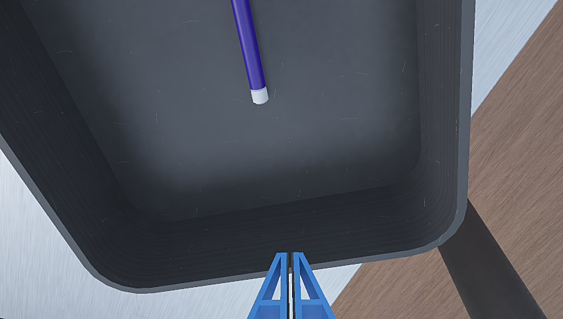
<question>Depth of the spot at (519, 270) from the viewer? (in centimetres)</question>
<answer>154.0</answer>
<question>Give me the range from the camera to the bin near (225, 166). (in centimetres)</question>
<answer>25.0</answer>
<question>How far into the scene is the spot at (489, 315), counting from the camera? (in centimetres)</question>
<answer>50.9</answer>
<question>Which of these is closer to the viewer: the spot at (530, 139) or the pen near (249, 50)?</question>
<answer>pen near (249, 50)</answer>
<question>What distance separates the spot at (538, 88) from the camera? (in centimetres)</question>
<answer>113.3</answer>
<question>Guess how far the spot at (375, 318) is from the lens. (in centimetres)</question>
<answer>171.5</answer>
